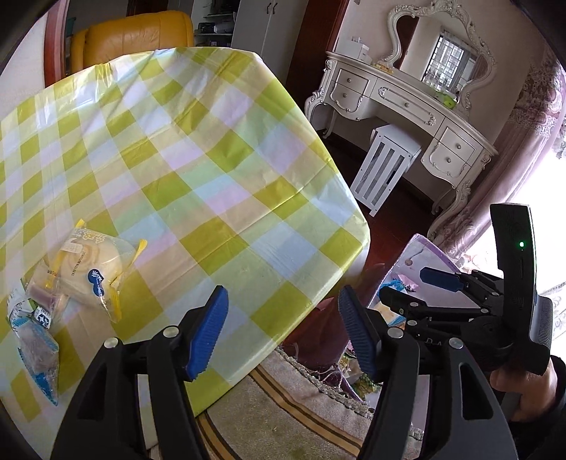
distance camera the point at column 239, row 310
Roughly is fine.
Depth: 19 centimetres.
Does the point at column 166, row 91 lie beyond 20 centimetres of the camera?
Yep.
Does the point at column 436, row 162 lie beyond 200 centimetres of the camera?
Nope.
Which one is closer up, the point at column 141, row 302 or the point at column 266, row 161?
The point at column 141, row 302 sits closer.
In the actual world, the point at column 436, row 162 is how far from the point at column 141, row 302? Roughly is fine.
approx 138 centimetres
